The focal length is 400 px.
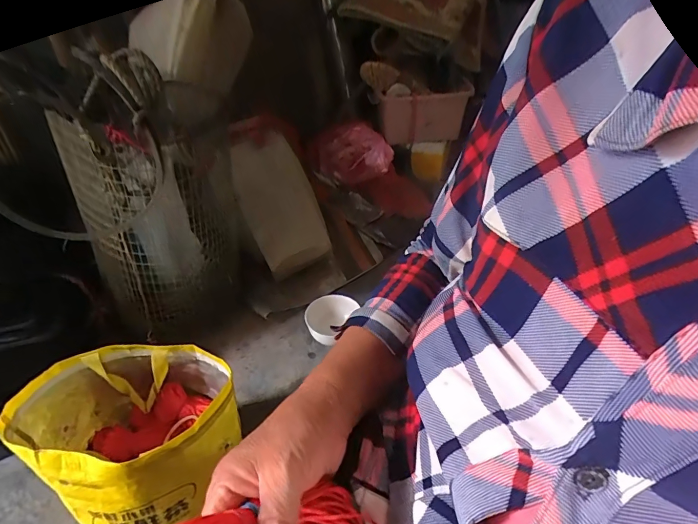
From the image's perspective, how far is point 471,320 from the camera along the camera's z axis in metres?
0.244

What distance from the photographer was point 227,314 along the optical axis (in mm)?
1015

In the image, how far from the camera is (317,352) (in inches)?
36.17

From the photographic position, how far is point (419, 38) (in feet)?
3.977

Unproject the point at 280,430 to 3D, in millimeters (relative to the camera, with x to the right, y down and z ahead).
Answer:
(-45, 111, 265)

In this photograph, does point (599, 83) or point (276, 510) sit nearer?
point (599, 83)

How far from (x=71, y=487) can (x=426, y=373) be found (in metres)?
0.520

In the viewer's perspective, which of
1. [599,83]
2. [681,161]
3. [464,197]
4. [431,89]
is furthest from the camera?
[431,89]

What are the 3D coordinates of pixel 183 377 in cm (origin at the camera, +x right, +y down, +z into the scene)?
(-28.1, 19.6, 68.2)

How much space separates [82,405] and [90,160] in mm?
390

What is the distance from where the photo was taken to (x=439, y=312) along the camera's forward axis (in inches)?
10.60

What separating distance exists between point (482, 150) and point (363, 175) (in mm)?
1087

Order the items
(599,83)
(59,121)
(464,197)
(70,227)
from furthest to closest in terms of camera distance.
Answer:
(70,227) → (59,121) → (464,197) → (599,83)

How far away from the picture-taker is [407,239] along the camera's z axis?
1221 millimetres

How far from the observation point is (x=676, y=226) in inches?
6.48

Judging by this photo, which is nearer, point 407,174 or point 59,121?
point 59,121

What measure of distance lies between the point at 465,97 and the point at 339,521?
137.2cm

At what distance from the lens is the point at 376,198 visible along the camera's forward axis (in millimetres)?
1345

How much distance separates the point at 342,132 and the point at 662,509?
1338 millimetres

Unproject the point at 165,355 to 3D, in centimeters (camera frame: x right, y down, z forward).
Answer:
(-28.1, 14.4, 61.6)

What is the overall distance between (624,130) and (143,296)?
852mm

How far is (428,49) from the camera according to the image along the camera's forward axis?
1237 millimetres

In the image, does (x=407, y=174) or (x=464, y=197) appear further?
(x=407, y=174)
